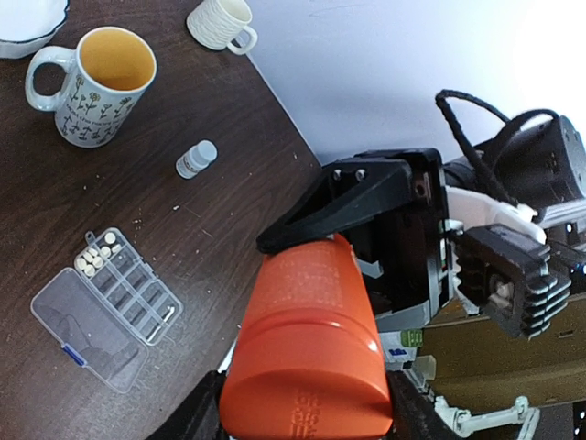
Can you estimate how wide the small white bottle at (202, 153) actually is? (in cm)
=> 3.1 cm
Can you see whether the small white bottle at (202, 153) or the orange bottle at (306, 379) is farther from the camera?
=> the small white bottle
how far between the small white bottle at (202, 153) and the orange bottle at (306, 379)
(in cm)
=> 34.8 cm
